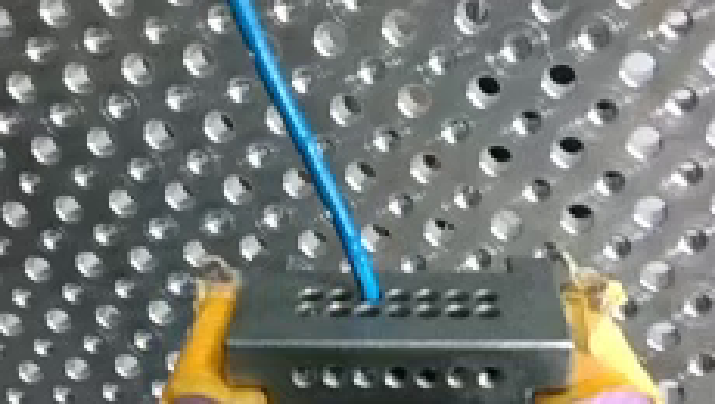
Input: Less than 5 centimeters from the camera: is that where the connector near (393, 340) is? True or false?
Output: false
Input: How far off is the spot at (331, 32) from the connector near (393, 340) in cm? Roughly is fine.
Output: Roughly 19 centimeters.
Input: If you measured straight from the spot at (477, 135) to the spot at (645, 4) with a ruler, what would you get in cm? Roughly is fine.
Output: ~6 centimeters
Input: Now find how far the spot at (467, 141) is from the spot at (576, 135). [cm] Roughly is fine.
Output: It comes to 3 centimeters.
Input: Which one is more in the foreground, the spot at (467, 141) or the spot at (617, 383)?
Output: The nearer one is the spot at (617, 383).
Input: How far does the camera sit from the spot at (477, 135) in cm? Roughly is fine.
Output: It's 29 centimeters away.
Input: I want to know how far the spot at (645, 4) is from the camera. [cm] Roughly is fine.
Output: 26 centimeters.
